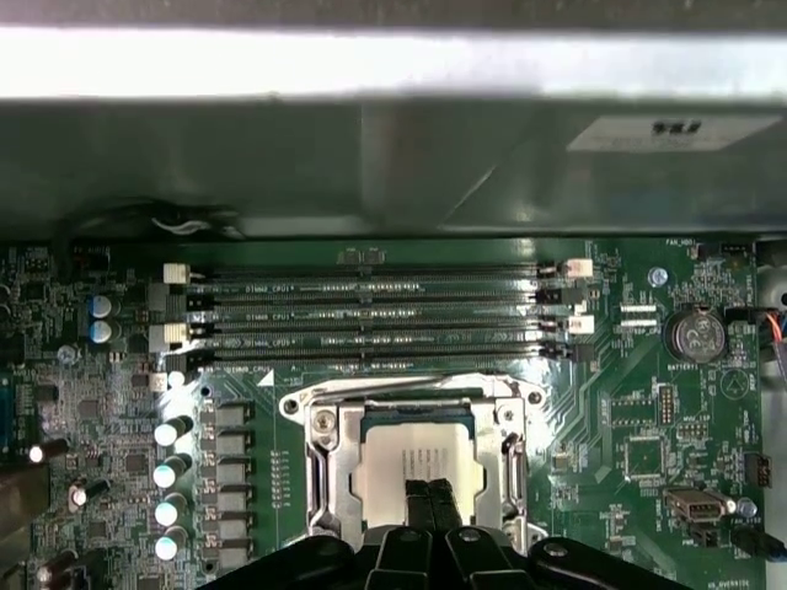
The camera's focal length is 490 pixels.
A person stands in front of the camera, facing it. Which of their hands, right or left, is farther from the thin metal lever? Right.
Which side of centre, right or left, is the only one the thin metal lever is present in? Right.
